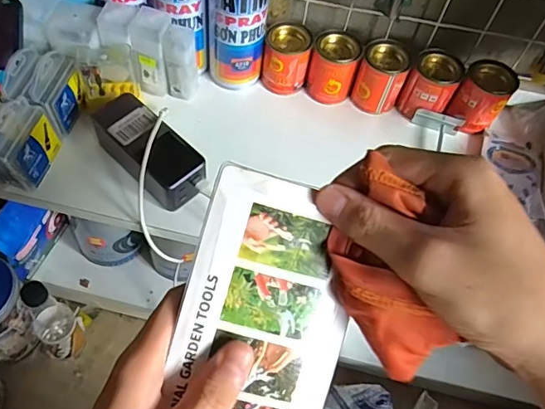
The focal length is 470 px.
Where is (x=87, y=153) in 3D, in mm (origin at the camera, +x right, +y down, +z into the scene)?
(-207, -58, 518)

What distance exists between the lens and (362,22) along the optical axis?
0.611 meters

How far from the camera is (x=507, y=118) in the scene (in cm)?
60.4

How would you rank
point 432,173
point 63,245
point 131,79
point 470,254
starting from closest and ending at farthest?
point 470,254 → point 432,173 → point 131,79 → point 63,245

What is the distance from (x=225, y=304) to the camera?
0.245m

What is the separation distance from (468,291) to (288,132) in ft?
1.285

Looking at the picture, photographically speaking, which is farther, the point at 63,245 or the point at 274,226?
the point at 63,245

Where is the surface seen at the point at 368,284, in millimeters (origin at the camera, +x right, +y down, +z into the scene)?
(47, 39, 238)

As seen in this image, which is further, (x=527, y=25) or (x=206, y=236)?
(x=527, y=25)

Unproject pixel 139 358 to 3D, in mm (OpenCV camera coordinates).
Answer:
(-67, 78, 234)

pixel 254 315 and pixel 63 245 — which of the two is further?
pixel 63 245

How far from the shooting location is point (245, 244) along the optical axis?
0.803 feet

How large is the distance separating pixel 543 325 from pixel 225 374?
143mm

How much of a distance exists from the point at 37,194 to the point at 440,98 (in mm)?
461

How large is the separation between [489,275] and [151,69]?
44.9cm

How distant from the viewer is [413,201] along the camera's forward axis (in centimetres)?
23.3

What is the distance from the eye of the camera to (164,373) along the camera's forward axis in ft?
0.792

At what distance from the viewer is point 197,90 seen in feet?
1.916

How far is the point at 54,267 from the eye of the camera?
2.525 ft

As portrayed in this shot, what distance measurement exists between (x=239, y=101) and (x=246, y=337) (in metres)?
0.396

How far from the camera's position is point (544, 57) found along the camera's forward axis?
537mm

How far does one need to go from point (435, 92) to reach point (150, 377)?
0.455 m

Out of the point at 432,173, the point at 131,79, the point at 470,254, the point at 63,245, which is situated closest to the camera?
the point at 470,254
